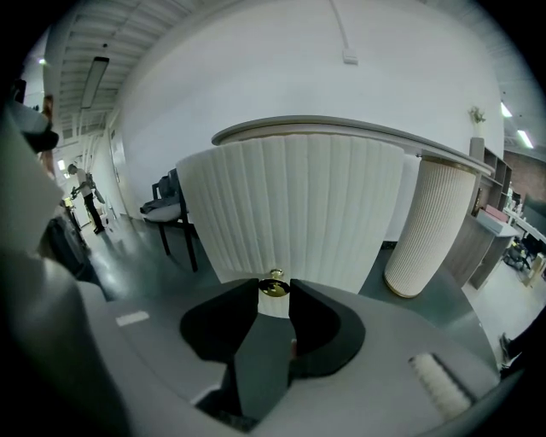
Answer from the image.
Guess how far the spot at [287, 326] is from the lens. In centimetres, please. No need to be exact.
51
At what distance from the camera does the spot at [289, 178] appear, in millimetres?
87
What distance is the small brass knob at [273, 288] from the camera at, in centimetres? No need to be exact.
9
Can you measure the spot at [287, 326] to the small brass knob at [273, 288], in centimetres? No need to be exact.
65
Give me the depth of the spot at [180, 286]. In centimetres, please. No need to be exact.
67
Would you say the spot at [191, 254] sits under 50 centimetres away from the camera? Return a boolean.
False
